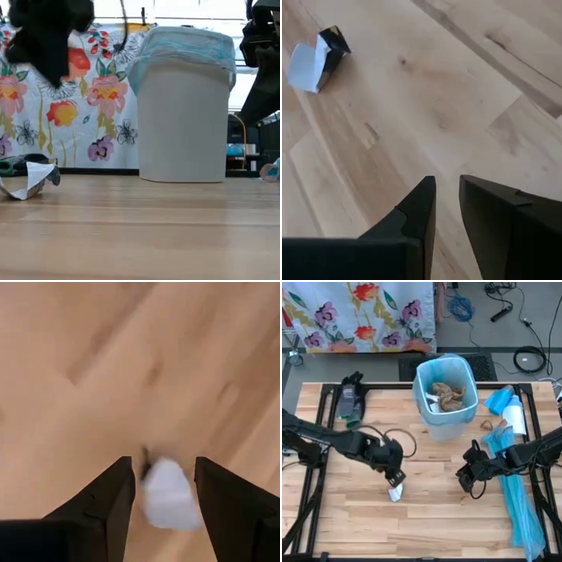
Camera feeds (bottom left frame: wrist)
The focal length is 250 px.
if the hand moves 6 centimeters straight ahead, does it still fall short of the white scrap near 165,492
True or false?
true
